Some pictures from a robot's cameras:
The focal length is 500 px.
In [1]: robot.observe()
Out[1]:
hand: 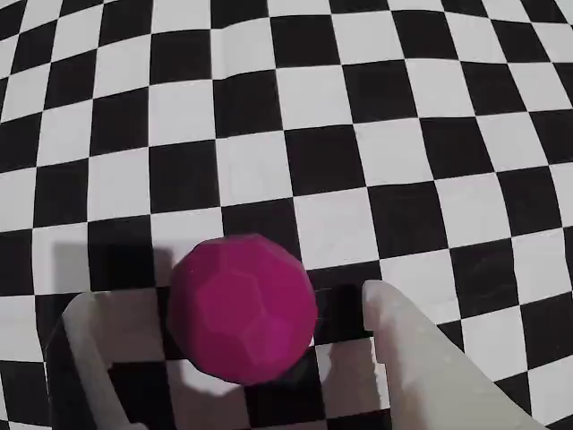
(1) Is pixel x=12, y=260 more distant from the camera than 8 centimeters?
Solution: Yep.
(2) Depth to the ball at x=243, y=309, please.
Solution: 9.2 centimeters.
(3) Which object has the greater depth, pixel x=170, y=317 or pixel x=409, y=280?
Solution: Pixel x=409, y=280.
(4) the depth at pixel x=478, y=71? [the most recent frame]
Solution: 14.8 centimeters.
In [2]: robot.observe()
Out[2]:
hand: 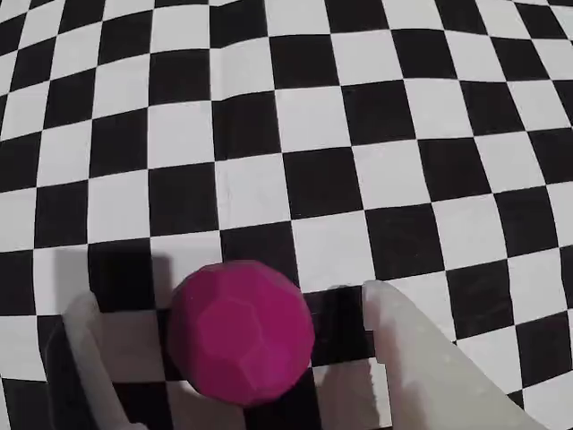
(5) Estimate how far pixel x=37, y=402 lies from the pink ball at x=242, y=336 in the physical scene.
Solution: 7.9 centimeters.
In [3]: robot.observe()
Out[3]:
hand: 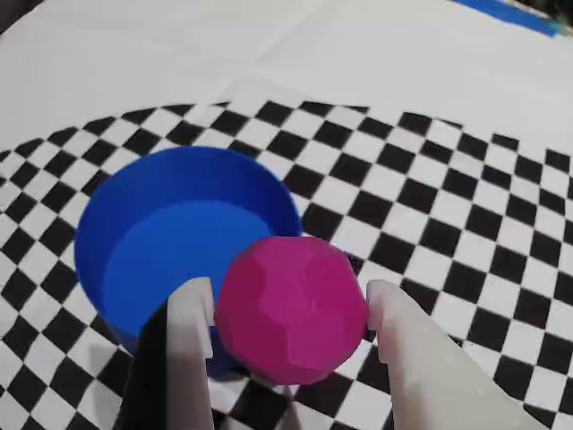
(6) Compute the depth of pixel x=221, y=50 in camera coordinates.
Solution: 34.8 centimeters.
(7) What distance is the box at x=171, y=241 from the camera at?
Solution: 24.1 centimeters.
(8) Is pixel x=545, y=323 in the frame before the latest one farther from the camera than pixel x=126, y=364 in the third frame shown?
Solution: Nope.
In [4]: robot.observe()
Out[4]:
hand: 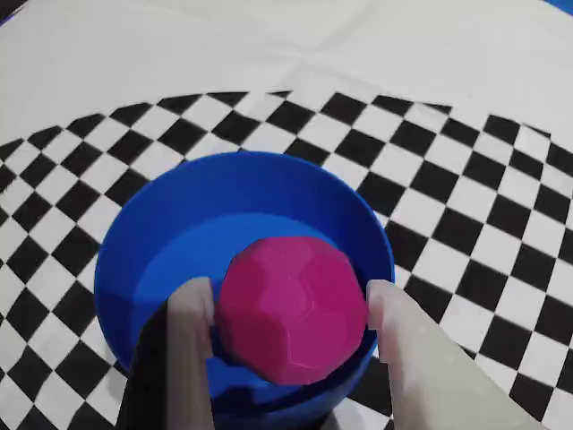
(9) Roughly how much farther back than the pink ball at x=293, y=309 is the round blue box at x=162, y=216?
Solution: 8.3 centimeters.
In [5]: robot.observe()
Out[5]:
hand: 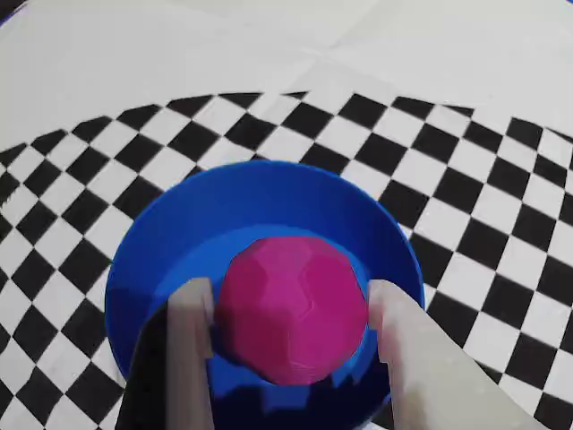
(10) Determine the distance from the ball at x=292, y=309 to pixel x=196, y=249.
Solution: 10.0 centimeters.
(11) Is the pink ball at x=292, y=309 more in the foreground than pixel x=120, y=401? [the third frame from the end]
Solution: Yep.
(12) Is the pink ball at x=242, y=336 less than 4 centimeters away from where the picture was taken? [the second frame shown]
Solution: Nope.
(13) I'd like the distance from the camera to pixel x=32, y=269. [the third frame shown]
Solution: 22.2 centimeters.
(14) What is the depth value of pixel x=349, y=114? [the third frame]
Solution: 30.7 centimeters.
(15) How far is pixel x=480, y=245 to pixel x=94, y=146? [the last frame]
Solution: 19.6 centimeters.
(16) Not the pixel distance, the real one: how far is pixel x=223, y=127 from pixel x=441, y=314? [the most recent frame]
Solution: 13.6 centimeters.
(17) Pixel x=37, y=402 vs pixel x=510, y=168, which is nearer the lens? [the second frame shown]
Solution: Pixel x=37, y=402.
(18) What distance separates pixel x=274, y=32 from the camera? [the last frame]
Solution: 28.5 centimeters.
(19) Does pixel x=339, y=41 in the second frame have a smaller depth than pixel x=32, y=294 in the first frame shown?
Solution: Nope.
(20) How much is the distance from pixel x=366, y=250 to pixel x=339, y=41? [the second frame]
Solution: 6.8 centimeters.
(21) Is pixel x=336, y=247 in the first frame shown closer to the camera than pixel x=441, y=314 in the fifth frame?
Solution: Yep.
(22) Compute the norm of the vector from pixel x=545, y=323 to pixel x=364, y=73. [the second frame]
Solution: 9.5 centimeters.
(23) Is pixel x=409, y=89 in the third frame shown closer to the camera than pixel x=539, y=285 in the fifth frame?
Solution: Nope.
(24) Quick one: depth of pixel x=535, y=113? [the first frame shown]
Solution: 14.5 centimeters.
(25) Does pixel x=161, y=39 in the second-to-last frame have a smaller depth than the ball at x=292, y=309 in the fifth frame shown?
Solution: Nope.
